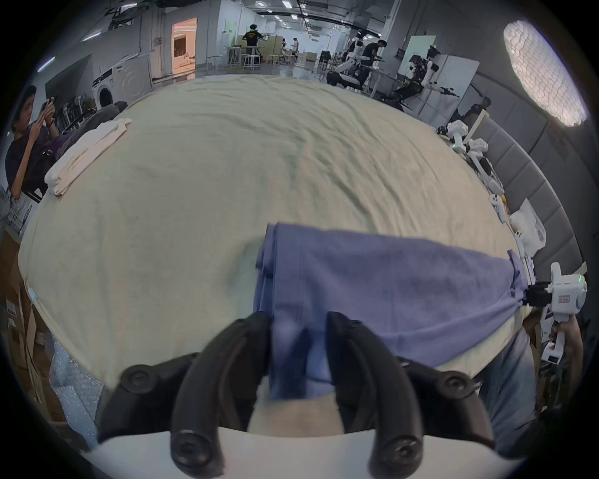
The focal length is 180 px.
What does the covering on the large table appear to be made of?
Fabric
Judging by depth only, is the surface at column 343, row 213 nearer to the viewer than the surface at column 160, row 246?
No
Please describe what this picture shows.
A gripper is positioned over a bluish-purple cloth on a large table covered with a wrinkled pale sheet, while another gripper holds the cloth at the right and several people are visible around the room.
The surface at column 422, row 128: how much farther than the wrinkled tan sheet at column 226, row 182? Use cm. Roughly is fine.
45
From the camera's point of view, which is nearer: the shirt at column 388, row 284 or the surface at column 287, row 272?
surface at column 287, row 272
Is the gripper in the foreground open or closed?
Open
Okay, the surface at column 367, row 316 versus the surface at column 295, row 188: which one's closer to the camera?
surface at column 367, row 316
